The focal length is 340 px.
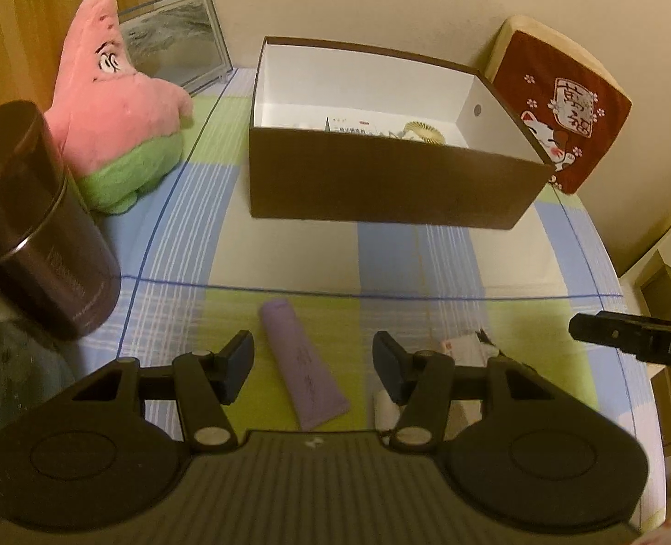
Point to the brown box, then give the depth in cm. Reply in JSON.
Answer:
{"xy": [382, 183], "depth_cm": 33.5}

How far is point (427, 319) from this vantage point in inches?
13.33

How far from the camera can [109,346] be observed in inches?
10.21

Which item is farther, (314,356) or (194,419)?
(314,356)

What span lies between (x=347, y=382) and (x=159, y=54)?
19.78 inches

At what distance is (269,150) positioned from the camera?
28.7 centimetres

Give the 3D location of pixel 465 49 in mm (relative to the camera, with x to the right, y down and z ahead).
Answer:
(263, -430, 533)

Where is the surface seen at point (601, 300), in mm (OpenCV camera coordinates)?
(396, 47, 397)

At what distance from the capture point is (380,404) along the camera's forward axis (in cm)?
26.8

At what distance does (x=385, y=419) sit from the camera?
10.16 inches

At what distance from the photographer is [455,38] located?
51.7 cm

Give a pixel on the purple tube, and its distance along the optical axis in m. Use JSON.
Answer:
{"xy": [300, 362], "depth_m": 0.273}

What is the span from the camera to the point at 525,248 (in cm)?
41.9

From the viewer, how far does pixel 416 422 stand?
6.8cm

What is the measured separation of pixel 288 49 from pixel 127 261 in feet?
1.180

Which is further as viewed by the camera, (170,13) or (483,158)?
(170,13)

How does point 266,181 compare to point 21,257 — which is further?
point 266,181

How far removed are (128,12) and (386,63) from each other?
391 mm

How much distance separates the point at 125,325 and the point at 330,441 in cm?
28.8
